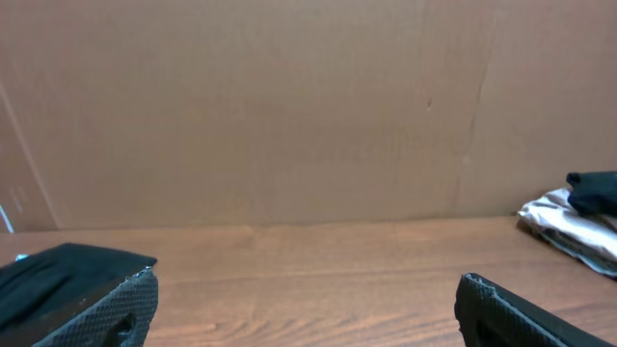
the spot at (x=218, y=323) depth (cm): 40
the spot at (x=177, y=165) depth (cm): 56
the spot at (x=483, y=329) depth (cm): 8
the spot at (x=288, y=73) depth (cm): 51
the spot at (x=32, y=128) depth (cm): 51
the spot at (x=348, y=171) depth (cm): 60
